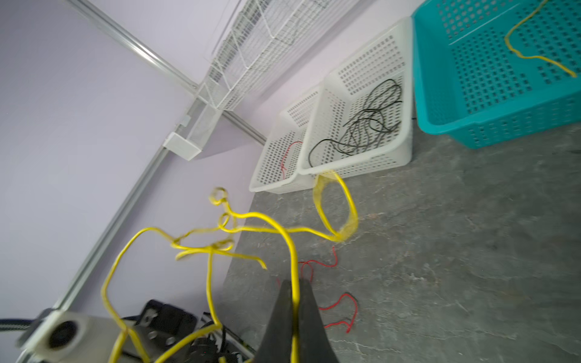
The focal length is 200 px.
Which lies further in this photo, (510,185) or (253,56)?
(253,56)

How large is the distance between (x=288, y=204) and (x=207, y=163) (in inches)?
16.50

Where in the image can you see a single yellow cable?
(541, 57)

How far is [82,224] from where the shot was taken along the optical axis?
1.923ft

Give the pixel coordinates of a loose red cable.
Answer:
[355, 309]

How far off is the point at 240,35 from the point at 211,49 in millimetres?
145

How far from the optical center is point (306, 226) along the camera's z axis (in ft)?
1.785

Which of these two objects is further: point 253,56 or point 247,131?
point 247,131

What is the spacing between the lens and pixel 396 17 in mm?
508

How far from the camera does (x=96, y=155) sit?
639 mm

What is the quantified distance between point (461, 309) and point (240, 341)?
50.4 centimetres

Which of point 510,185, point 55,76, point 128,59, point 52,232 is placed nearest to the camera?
point 510,185

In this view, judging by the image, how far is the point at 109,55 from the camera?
718 mm

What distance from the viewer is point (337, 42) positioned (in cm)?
59.5

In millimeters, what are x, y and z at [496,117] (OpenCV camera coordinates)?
(232, -60, 233)

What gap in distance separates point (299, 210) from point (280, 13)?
51.6cm

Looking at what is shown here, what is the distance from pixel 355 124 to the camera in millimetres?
572

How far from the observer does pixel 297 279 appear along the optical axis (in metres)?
0.092

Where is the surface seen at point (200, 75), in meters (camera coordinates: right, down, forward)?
(-0.372, -0.372, 0.815)
